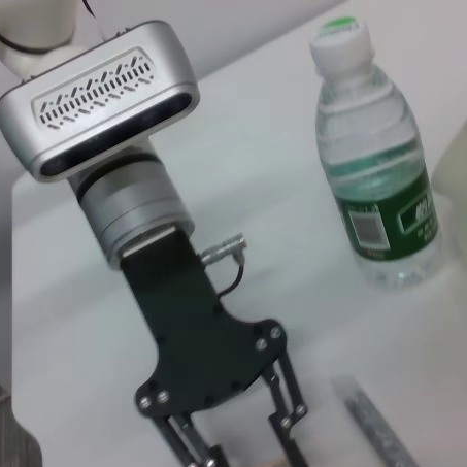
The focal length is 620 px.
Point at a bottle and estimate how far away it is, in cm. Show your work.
Position in the image: (374, 186)
Opposite edges: (322, 164), (421, 140)
Size in the image = sqrt((421 - 322)^2 + (164 - 140)^2) = 102 px
Physical size: about 5.8 cm
Distance from the camera = focal length * physical size / size in the image = 620 * 5.8 / 102 = 35.3 cm
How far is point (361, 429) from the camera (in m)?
0.36
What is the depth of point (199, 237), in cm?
55.7
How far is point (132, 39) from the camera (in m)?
0.30
